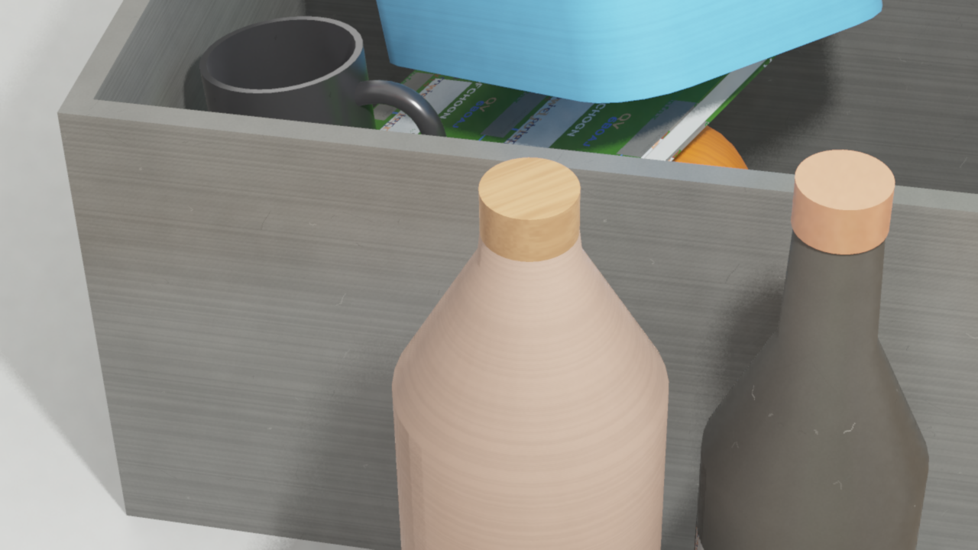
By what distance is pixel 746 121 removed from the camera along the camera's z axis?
1.14 meters

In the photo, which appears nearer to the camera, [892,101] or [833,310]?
[833,310]

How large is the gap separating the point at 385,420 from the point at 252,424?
0.194 ft

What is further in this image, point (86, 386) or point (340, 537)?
point (86, 386)

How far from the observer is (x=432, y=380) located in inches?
26.85

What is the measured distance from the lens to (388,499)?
37.21 inches

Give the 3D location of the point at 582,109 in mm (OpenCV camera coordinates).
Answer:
(40, -71, 948)

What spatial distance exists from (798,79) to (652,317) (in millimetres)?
303

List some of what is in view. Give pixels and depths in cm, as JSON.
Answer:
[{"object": "bottle", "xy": [820, 392], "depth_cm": 70.4}]

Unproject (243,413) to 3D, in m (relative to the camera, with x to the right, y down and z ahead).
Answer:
(-0.103, 0.058, 0.929)

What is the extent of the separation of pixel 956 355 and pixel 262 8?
0.40 m

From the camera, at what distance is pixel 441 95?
1.03 m

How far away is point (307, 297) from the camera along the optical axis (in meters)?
0.88

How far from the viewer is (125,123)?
33.10 inches

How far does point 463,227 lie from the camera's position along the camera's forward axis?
841 millimetres

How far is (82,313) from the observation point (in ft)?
3.58

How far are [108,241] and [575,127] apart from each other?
0.20m

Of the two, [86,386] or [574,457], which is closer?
[574,457]
